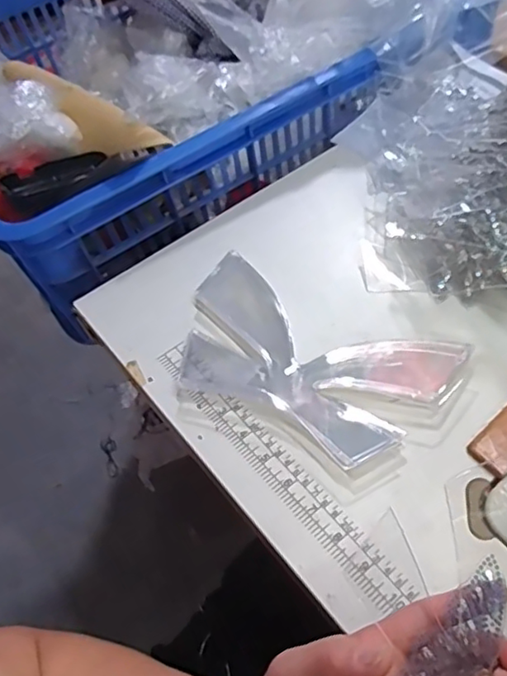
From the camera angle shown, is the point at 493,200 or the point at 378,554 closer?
the point at 378,554

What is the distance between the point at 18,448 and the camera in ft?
4.283

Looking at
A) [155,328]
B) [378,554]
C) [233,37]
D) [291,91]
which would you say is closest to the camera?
[378,554]

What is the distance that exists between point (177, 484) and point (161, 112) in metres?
0.752

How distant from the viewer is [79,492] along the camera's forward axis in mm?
1234

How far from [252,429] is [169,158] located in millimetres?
258

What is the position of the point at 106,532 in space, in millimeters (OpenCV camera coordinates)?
(-288, 389, 1185)

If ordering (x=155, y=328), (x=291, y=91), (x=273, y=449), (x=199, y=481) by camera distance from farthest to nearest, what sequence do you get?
(x=199, y=481)
(x=291, y=91)
(x=155, y=328)
(x=273, y=449)

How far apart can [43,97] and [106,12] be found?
0.788 feet

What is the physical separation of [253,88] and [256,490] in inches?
15.46

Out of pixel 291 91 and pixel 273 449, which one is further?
pixel 291 91

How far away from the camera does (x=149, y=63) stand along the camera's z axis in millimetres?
644

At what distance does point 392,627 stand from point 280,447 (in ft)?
0.525

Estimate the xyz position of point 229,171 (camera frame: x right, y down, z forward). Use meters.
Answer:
(-0.021, -0.166, 0.610)

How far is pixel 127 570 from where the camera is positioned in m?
1.154

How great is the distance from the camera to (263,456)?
1.386 ft

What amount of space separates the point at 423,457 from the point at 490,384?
0.268 ft

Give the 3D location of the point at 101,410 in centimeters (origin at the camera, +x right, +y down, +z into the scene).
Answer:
(-32.9, 16.4, 133.6)

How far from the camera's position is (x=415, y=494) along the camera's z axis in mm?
390

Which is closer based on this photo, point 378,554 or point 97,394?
point 378,554

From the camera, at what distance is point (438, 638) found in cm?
27.9

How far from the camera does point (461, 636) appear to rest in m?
0.275

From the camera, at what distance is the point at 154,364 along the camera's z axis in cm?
48.4
